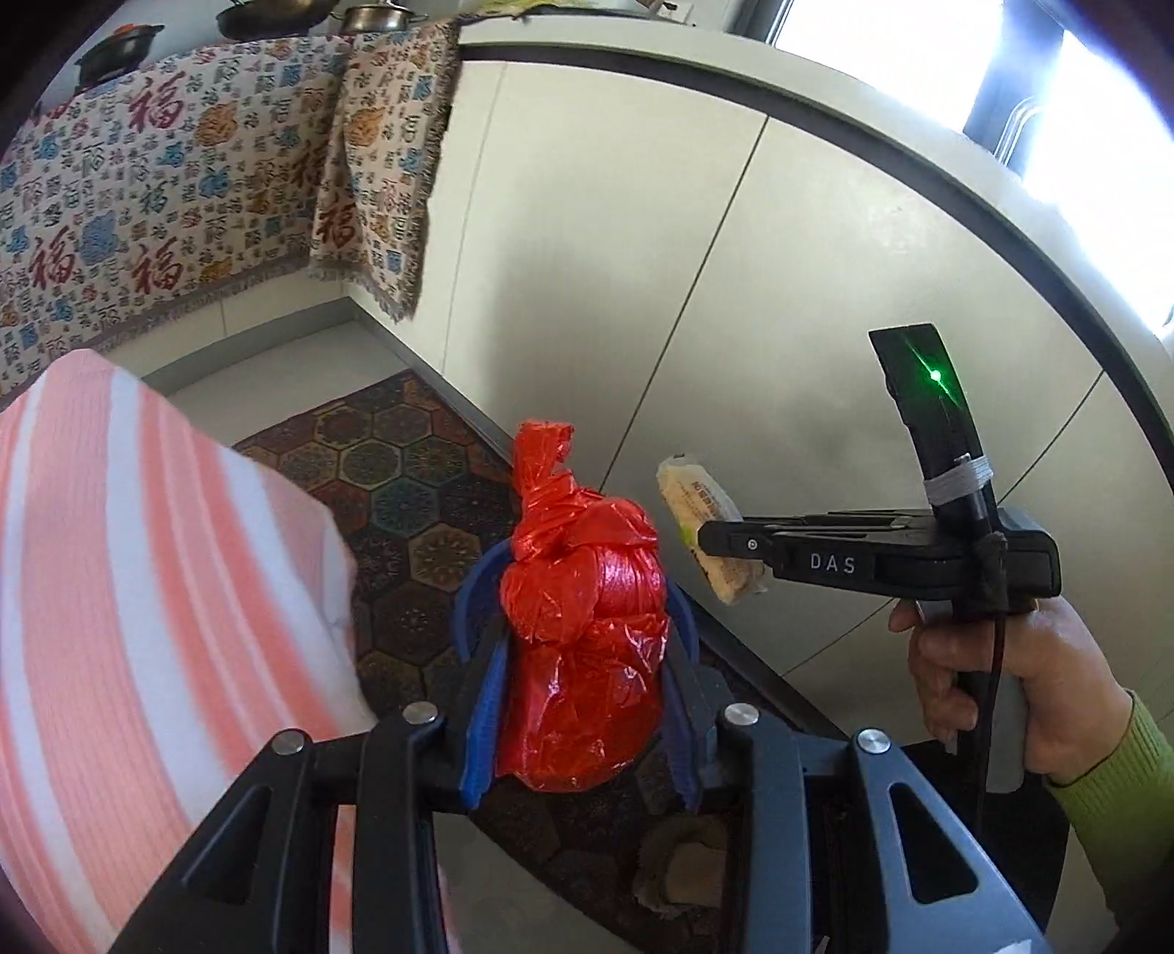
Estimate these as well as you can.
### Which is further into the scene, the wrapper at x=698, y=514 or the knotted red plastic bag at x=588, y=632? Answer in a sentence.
The wrapper, it's more distant.

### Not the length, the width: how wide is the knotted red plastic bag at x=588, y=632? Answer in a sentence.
My estimate is 1.7 inches.

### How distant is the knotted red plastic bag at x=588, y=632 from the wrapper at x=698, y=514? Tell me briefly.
roughly 4.7 inches

